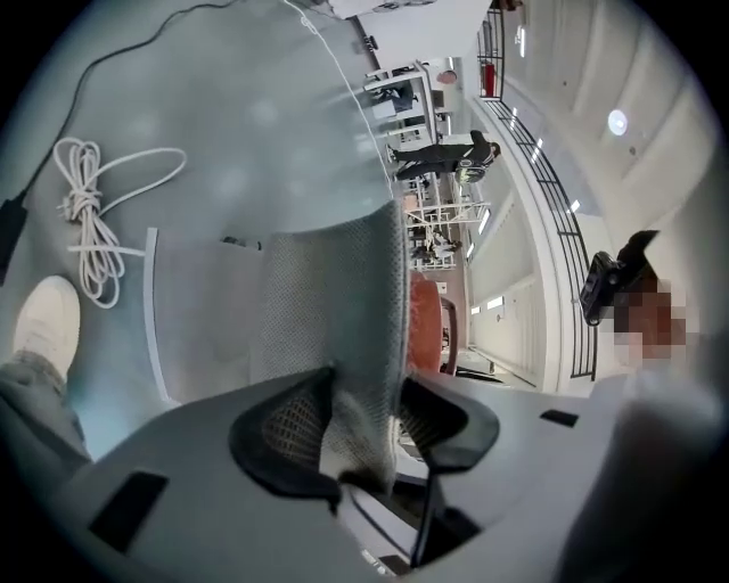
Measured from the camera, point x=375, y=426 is 3.2 inches away.
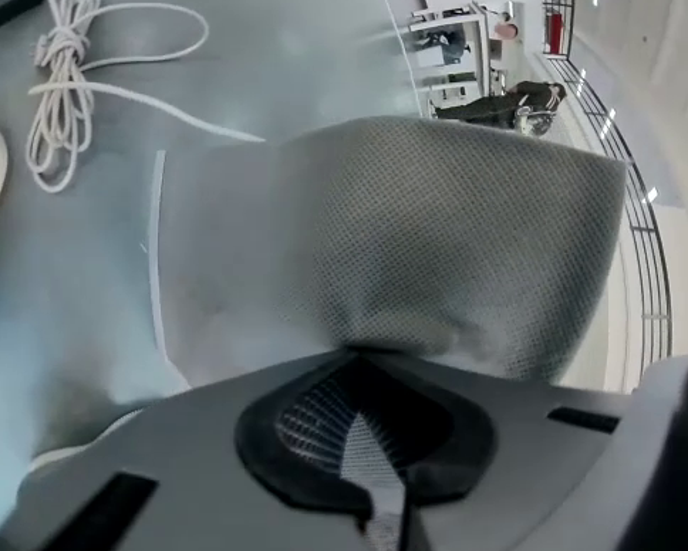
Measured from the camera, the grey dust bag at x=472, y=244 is 3.2 inches away.
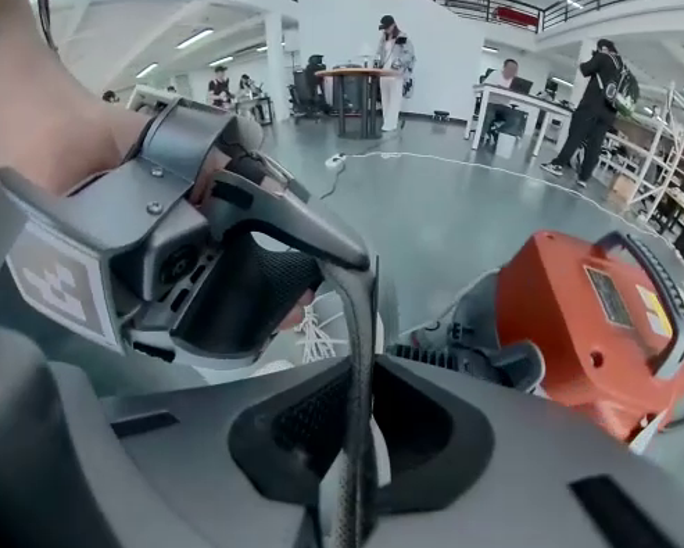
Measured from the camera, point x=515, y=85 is 52.1 inches away.
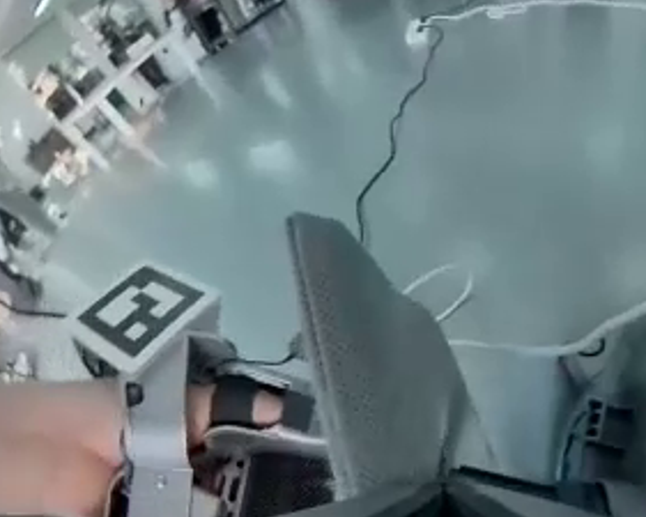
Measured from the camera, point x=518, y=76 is 37.7 inches away.
